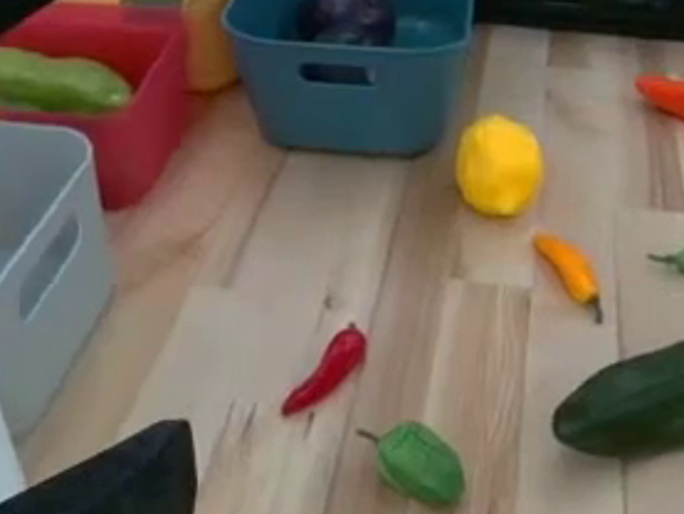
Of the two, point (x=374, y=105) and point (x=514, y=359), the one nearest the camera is point (x=514, y=359).
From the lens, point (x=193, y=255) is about 44 cm away.
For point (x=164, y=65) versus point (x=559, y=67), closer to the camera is point (x=164, y=65).
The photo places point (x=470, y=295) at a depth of 41 cm.
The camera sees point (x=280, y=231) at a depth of 45 cm.
